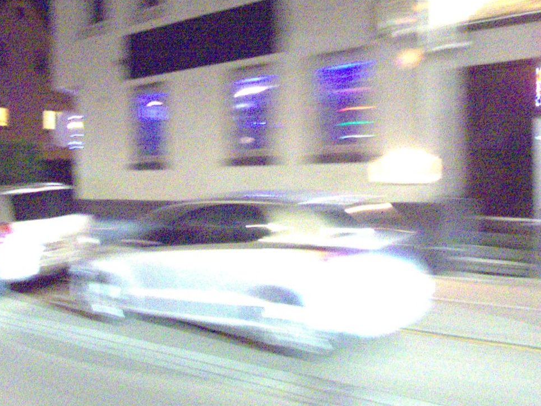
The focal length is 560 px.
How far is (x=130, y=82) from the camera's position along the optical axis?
12175mm

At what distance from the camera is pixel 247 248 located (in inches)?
206

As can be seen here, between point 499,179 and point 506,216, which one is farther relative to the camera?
point 499,179

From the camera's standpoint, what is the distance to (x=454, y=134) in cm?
885

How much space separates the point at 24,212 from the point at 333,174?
5.04 meters

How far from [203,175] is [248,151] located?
3.66ft

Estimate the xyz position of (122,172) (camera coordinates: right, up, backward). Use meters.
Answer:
(-3.38, 0.67, -12.40)

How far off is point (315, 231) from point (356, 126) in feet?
16.4

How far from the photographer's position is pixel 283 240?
5692 mm

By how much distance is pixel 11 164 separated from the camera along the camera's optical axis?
14366mm

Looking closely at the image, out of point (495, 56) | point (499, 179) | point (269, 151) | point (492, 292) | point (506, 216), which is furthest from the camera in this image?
point (499, 179)

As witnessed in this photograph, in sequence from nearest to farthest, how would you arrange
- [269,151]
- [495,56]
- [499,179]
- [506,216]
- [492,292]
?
[492,292]
[495,56]
[506,216]
[269,151]
[499,179]

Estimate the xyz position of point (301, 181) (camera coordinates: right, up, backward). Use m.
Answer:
(0.51, 0.36, -10.03)

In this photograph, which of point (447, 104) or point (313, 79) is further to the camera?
point (313, 79)

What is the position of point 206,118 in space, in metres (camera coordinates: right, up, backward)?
(-1.30, 1.64, -11.10)

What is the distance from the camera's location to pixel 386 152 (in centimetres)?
920

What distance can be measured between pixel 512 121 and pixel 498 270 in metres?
4.92

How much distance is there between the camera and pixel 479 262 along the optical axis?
8912 millimetres

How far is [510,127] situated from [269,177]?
17.5 ft

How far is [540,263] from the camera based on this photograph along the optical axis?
8.29 metres

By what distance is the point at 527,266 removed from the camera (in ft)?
27.6

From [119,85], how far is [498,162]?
7971 millimetres
